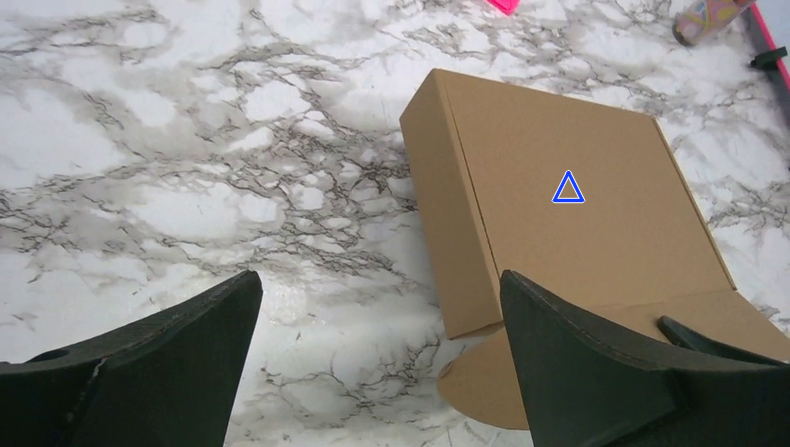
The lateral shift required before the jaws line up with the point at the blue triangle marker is 13cm to the right.
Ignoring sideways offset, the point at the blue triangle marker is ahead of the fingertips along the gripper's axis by 13cm.
